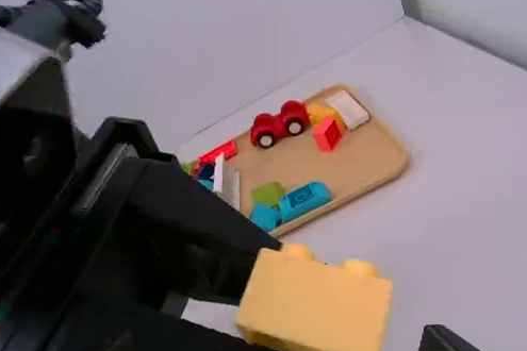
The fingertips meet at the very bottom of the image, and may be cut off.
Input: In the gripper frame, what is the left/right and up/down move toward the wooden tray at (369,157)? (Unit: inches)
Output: 4.5 inches right, then 4.2 inches down.
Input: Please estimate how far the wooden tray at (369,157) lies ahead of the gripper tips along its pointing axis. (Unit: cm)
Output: 41.2 centimeters.
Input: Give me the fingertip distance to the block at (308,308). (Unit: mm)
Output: 12 millimeters.
